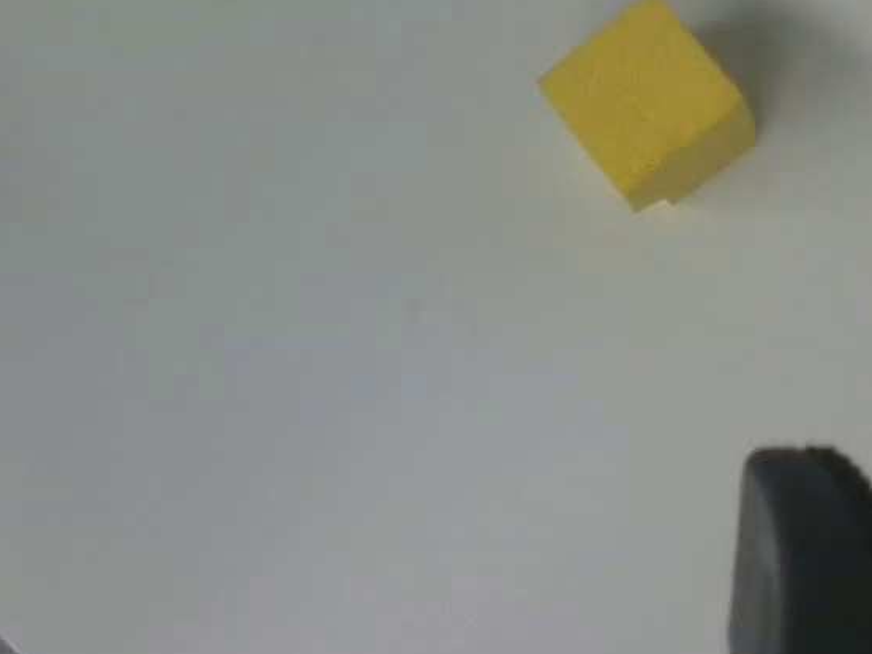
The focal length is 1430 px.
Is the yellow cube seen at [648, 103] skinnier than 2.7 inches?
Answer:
Yes.
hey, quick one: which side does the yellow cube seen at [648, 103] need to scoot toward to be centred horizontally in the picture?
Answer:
Left.
